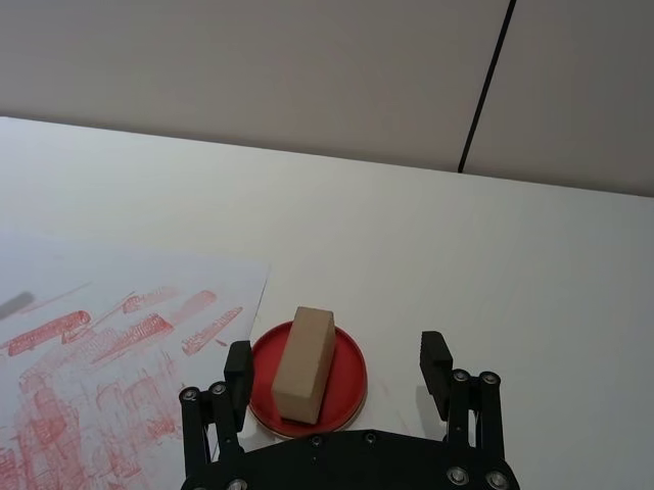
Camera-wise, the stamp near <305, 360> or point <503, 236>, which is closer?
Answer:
The stamp near <305, 360>
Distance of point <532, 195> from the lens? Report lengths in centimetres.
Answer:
32.6 cm
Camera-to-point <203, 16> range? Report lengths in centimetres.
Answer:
30.4 cm
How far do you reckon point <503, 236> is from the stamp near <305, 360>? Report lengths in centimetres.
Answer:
19.2 cm
